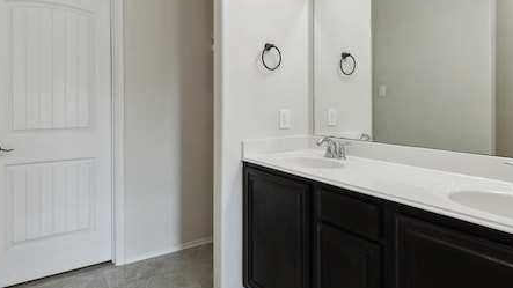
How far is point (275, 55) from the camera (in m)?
2.11
